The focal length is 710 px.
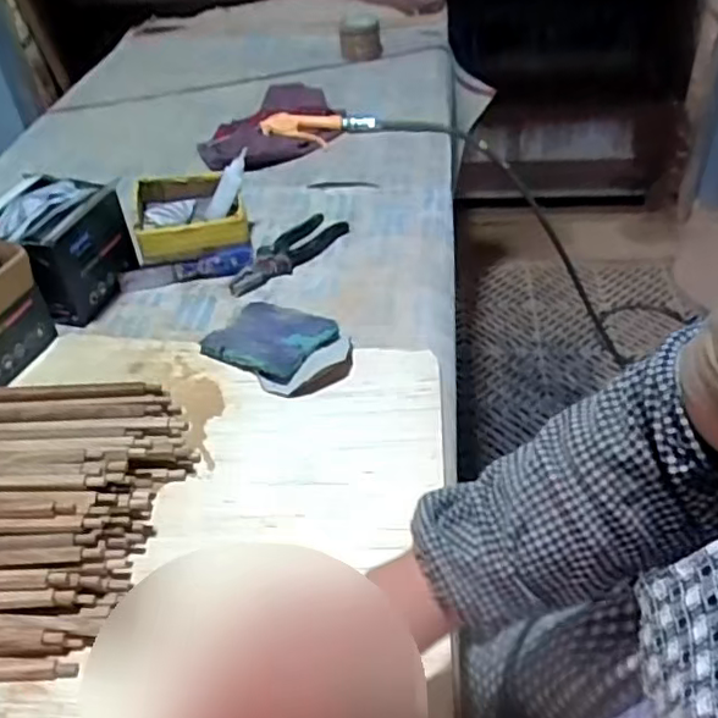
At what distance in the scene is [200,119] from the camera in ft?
4.247

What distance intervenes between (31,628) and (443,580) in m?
0.335

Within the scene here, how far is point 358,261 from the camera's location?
0.883 meters

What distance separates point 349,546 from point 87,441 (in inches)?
9.82

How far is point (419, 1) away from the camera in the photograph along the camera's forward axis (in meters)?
1.480

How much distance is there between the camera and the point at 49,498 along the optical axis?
0.565 m

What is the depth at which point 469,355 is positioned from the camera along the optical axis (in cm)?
174.5

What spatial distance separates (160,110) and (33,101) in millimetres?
1030

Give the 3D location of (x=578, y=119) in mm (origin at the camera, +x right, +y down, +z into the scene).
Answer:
(573, -627, 1860)

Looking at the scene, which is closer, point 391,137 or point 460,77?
point 391,137

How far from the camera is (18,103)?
207.5cm

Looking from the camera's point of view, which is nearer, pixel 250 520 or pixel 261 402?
pixel 250 520

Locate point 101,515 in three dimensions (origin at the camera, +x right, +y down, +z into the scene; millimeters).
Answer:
(-205, 125, 568)

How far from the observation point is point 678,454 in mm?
326

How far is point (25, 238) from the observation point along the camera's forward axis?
751mm

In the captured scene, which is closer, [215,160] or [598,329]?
[215,160]

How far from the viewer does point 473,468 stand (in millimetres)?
1532

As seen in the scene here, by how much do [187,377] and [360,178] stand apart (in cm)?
42.8

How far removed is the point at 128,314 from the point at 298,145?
0.429 metres

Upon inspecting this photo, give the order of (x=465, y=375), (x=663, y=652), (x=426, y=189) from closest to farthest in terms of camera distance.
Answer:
(x=663, y=652)
(x=426, y=189)
(x=465, y=375)

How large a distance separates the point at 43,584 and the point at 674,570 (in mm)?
464

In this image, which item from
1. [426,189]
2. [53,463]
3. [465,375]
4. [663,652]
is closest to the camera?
[663,652]

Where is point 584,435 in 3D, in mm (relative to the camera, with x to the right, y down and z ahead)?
(115, 39, 362)
